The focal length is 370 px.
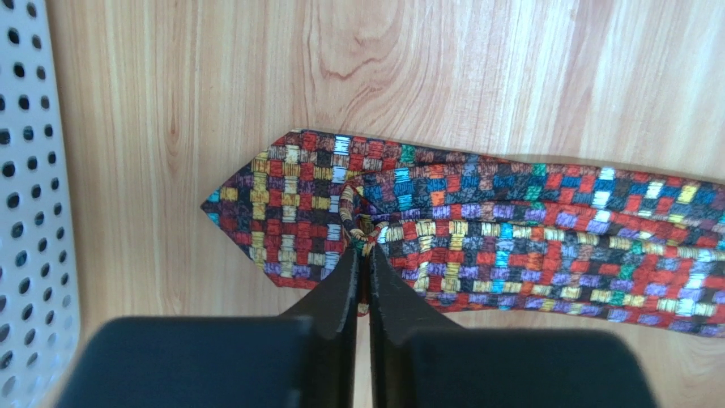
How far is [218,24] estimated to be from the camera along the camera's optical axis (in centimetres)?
15.5

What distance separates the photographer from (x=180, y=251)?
0.599 ft

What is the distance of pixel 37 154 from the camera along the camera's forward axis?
0.467ft

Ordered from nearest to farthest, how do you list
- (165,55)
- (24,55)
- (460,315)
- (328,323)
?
1. (328,323)
2. (24,55)
3. (165,55)
4. (460,315)

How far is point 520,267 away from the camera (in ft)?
0.546

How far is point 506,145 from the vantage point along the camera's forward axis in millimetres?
166

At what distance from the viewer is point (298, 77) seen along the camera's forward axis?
6.31 inches

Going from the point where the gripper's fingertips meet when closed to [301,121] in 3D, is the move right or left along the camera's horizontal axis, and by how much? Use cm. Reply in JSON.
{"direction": "left", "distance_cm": 2.9}

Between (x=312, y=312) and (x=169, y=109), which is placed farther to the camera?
(x=169, y=109)

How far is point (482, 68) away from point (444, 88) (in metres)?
0.018

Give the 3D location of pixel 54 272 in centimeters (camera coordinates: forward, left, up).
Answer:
(15.7, 13.5, -2.8)

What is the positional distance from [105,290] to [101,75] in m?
0.107

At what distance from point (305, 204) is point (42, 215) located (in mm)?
106

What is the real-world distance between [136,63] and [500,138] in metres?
0.165

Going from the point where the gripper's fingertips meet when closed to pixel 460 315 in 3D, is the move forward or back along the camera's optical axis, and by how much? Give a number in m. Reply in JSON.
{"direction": "forward", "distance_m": 0.039}

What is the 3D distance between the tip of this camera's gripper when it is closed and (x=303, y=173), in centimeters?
4.7

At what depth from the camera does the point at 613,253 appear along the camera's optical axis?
0.163m

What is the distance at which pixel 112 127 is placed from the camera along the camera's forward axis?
0.168 m

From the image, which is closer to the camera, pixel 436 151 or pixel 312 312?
pixel 312 312

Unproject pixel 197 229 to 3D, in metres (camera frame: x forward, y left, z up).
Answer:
(0.179, 0.083, -0.010)

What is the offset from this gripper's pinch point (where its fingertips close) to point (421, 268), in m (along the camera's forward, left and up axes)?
(0.017, -0.025, -0.008)

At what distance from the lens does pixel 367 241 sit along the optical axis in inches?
5.66

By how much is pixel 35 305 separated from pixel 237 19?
0.143 metres

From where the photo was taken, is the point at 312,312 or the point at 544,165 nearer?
the point at 312,312

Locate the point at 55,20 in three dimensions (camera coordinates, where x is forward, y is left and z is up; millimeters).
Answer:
(156, 134, 80)

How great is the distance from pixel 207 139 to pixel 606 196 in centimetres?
18.2

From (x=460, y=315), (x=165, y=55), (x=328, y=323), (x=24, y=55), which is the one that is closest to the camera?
(x=328, y=323)
